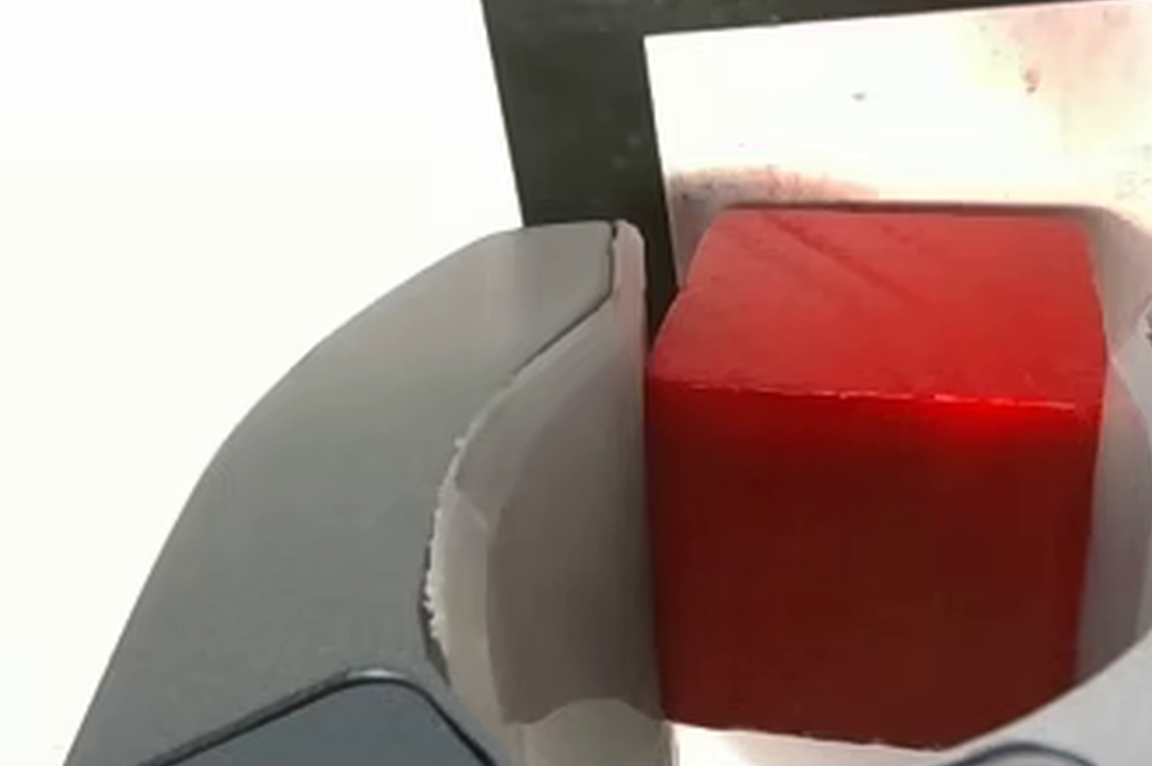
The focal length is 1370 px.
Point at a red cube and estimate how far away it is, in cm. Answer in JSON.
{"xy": [877, 383], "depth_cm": 11.4}
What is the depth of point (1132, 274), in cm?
15.4
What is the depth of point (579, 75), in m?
0.155
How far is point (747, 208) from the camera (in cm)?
15.8
